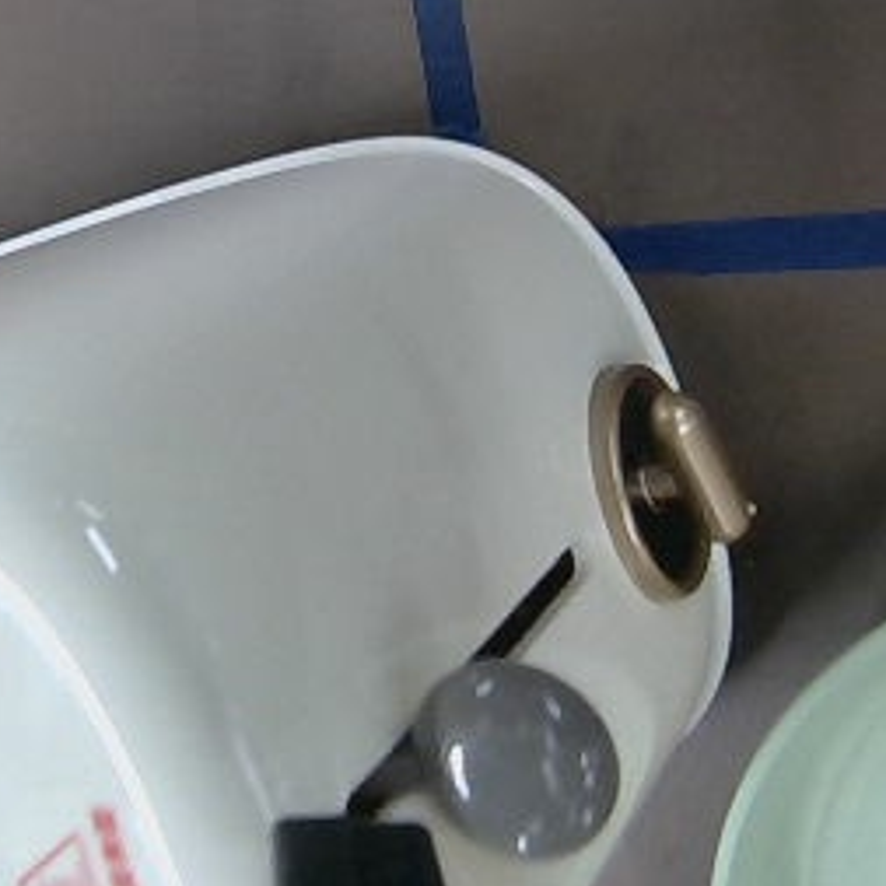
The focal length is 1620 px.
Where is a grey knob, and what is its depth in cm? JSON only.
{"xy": [523, 768], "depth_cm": 18.1}
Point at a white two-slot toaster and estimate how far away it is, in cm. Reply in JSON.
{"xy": [141, 506], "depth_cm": 18.3}
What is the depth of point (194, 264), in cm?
22.6
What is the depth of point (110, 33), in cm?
35.2
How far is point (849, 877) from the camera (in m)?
0.31
